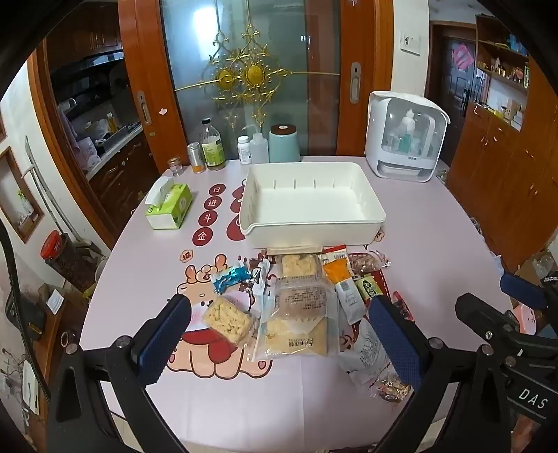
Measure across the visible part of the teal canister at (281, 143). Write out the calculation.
Real span: about 10.0 cm
Edges: (268, 144), (298, 142)
Span in pixels = sqrt((298 - 268)^2 + (144 - 142)^2) = 30 px
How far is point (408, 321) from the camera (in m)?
0.078
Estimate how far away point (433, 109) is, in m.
0.462
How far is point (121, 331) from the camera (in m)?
0.350
